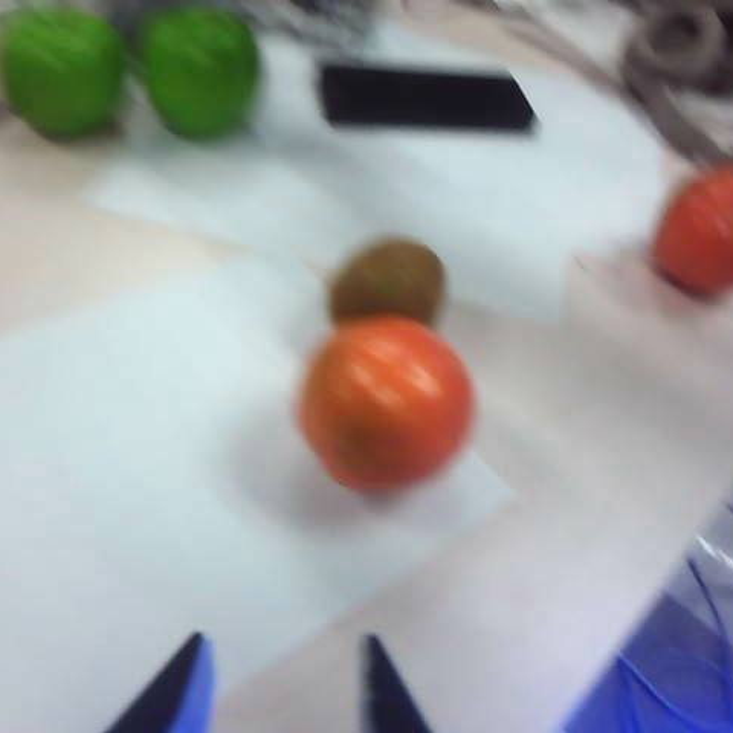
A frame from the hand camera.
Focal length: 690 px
Scanning upward from the bottom edge of the image, which of the orange-red fruit @ 388,400 or the brown kiwi do you hit last? Answer: the brown kiwi
Reading the image from its top edge downward, does the brown kiwi come after the orange-red fruit @ 388,400? Answer: no
